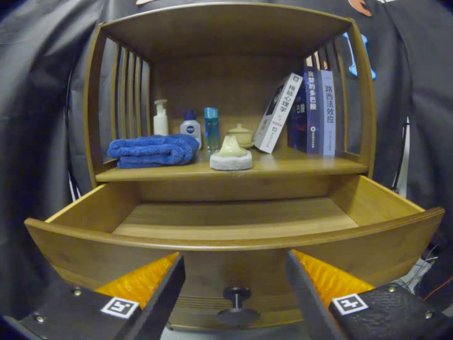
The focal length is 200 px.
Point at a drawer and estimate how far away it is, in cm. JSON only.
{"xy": [335, 216], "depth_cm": 39.2}
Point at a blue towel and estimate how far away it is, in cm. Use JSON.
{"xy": [158, 150], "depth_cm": 36.3}
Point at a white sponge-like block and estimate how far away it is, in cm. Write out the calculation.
Location: (222, 163)
Endpoints: (209, 164), (252, 159)
Size in pixels = √((252 - 209)² + (164 - 159)²) = 43 px
Physical size ≈ 7.1 cm
Distance = focal length · physical size / size in pixels = 200 · 7.1 / 43 = 33.0 cm
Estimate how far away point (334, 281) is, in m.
0.092
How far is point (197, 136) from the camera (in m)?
0.586
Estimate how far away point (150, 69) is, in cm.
54.5
